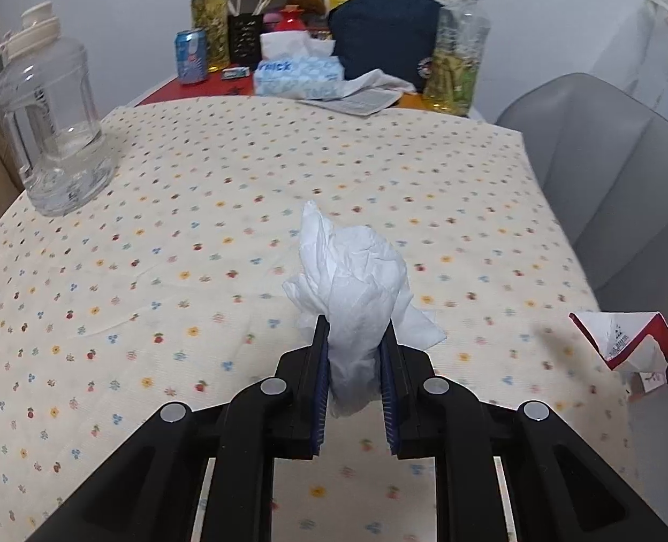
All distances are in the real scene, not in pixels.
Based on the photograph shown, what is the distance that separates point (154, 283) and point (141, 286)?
0.44 inches

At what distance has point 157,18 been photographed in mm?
673

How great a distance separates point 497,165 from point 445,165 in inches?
3.32

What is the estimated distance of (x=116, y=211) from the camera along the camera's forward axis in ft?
0.90

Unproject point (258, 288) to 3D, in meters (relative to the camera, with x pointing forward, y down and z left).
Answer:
(0.229, 0.013, 0.053)

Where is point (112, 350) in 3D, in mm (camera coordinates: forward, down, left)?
(184, 58, 151)

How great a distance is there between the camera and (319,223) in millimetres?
132

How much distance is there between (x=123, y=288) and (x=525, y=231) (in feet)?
1.21

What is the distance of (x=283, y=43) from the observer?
1.370ft

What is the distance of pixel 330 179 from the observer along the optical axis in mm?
322

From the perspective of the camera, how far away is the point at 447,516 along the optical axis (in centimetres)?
4.3

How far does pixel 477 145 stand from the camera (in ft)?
1.33

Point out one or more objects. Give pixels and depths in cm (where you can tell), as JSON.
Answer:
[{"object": "flowered tablecloth", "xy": [191, 247], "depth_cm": 25.1}, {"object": "clear water jug", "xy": [52, 124]}, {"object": "tissue box", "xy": [295, 73], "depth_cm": 43.4}, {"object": "crumpled white tissue", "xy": [357, 284], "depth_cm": 11.2}, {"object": "wrapper", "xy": [619, 335], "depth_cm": 14.0}]

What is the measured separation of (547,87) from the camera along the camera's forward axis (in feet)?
1.48

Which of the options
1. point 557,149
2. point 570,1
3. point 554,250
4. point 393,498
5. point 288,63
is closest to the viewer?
point 393,498

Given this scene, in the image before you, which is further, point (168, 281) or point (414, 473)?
point (168, 281)

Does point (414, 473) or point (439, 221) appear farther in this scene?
point (439, 221)

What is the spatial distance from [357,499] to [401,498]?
0.02 metres
